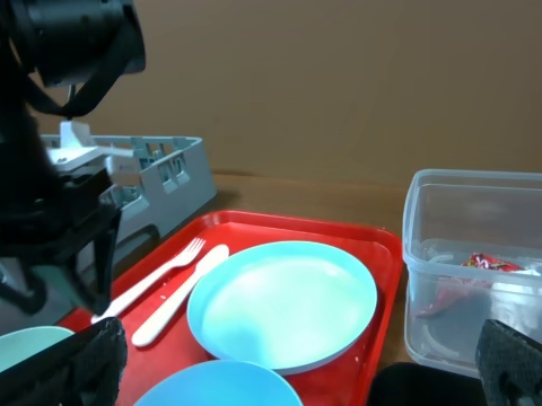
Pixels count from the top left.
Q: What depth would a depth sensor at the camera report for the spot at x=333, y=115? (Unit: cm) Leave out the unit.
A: 60.1
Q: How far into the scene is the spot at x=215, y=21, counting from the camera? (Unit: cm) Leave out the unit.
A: 61.8
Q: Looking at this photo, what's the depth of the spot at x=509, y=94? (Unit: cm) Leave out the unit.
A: 47.8
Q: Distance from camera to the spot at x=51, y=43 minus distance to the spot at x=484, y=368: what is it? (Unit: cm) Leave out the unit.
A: 10.9
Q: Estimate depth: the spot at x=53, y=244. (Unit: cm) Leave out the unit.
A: 20.7
